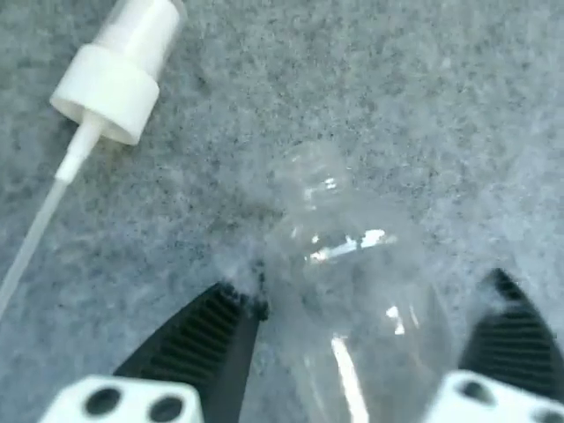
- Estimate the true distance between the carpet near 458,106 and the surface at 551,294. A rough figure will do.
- 7 cm
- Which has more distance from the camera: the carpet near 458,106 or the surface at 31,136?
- The carpet near 458,106
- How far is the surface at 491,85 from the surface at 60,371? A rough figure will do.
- 15 cm
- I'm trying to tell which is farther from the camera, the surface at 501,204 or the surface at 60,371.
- The surface at 501,204
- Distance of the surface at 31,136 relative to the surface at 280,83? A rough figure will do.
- 7 cm
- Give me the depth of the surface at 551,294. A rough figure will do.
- 13 cm
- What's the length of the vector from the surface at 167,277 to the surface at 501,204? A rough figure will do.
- 10 cm
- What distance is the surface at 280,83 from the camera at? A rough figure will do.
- 12 cm
